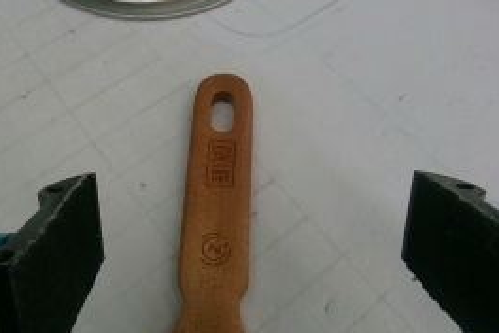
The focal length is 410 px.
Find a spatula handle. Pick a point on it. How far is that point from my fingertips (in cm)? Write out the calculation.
Where the fingertips would meet: pixel (241, 205), depth ≈ 11.2 cm
Spatula handle: pixel (214, 248), depth ≈ 14.5 cm
Forward = object depth - fingertip depth = 14.5 - 11.2 = 3.3 cm
Right of the fingertips ≈ -0.7 cm
Down from the fingertips ≈ 1.7 cm
Total distance = √(forward² + right² + down²) = √(3.3² + (-0.7)² + 1.7²) = 3.8 cm
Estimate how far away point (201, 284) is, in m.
0.14
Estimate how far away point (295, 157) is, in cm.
16.8
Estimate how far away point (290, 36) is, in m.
0.20
